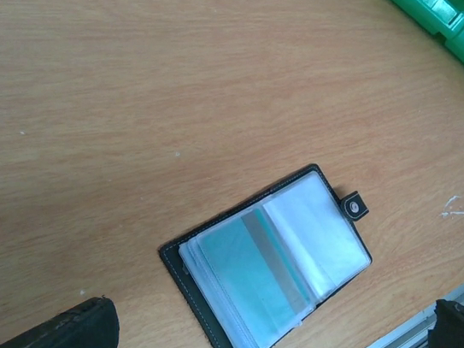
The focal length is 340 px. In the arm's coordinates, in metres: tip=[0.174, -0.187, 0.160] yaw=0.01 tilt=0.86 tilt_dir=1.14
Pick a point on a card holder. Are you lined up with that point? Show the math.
Card holder: at (253, 270)
Going straight down, the gripper lands at: (174, 308)
Error right in the picture ~ 0.051 m
Error up in the picture ~ 0.027 m
Picture right, in the arm's axes = (cos(yaw), sin(yaw)) = (cos(0.01), sin(0.01)) = (1.000, 0.010)
Picture up, in the arm's axes = (-sin(yaw), cos(yaw)) = (-0.010, 1.000)
Move = error right * picture right + error up * picture up = 0.051 * (1.000, 0.010) + 0.027 * (-0.010, 1.000) = (0.051, 0.028) m
Target = tip + move = (0.174, -0.187) + (0.051, 0.028) = (0.225, -0.159) m
Distance to move = sqrt(0.051**2 + 0.028**2) = 0.058 m
Lined up (within 0.02 m)? 0.058 >= 0.02, so no
